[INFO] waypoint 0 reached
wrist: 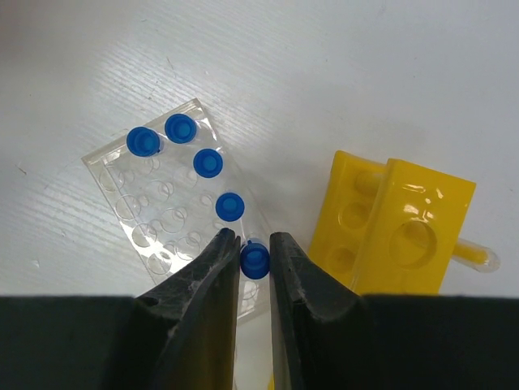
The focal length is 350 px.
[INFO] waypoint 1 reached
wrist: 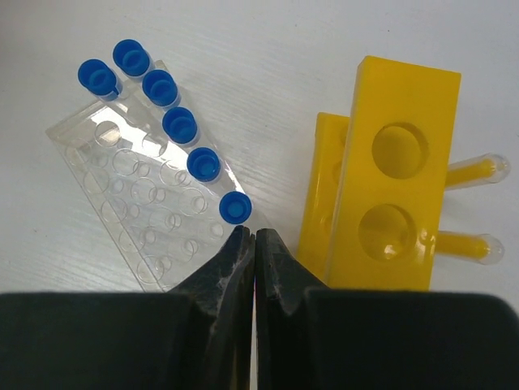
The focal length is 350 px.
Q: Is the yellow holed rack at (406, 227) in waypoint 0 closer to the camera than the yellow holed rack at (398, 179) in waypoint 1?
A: No.
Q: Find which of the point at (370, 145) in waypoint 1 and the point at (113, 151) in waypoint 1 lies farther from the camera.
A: The point at (113, 151) in waypoint 1.
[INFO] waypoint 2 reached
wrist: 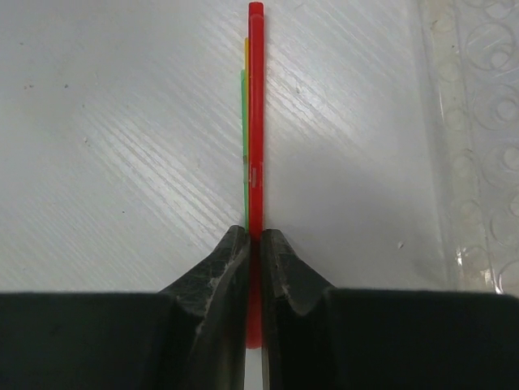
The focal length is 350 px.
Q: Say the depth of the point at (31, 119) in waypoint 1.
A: Roughly 22.5 centimetres.
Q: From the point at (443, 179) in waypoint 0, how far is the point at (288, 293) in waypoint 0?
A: Roughly 10.6 centimetres.
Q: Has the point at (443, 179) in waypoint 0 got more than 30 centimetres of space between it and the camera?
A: No.
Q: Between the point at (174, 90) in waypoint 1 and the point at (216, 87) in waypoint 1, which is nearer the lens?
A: The point at (174, 90) in waypoint 1.
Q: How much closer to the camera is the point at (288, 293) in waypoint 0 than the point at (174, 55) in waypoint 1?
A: 14.8 centimetres.
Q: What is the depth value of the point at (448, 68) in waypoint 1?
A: Roughly 22.9 centimetres.
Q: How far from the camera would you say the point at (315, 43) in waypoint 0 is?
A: Roughly 23.1 centimetres.
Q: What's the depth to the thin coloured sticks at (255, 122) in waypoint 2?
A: Roughly 14.5 centimetres.
